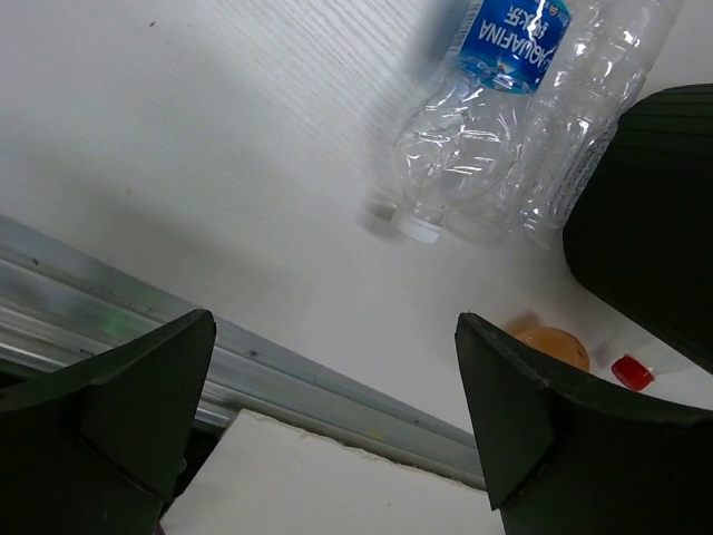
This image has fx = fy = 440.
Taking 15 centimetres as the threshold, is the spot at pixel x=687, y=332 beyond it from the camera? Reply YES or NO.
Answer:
YES
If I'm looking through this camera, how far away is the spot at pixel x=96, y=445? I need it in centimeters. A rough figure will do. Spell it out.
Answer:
eight centimetres
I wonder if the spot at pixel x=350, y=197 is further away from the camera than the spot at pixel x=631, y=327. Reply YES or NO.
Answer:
NO
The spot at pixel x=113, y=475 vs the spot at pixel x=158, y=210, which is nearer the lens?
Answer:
the spot at pixel x=113, y=475
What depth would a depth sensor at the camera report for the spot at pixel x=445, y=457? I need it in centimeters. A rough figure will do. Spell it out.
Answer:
forty-three centimetres
